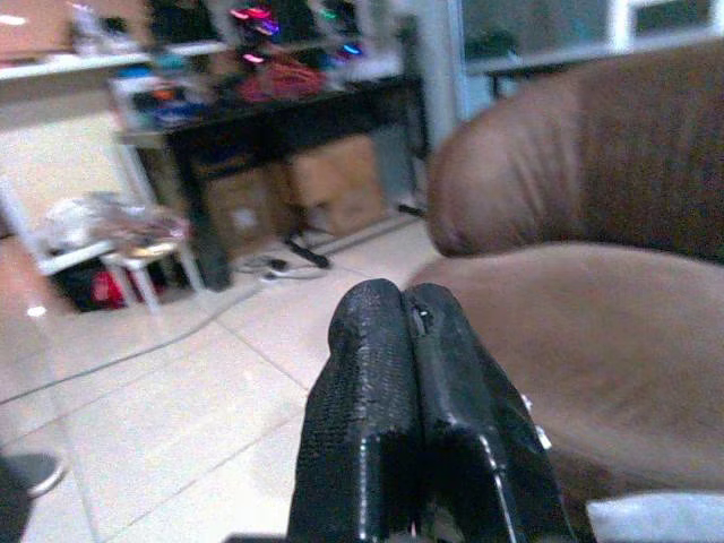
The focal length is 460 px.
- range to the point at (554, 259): 88.8 centimeters.
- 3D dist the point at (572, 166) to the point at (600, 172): 5.3 centimeters.
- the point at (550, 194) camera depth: 95.9 centimeters.
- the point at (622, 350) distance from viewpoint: 60.4 centimeters.
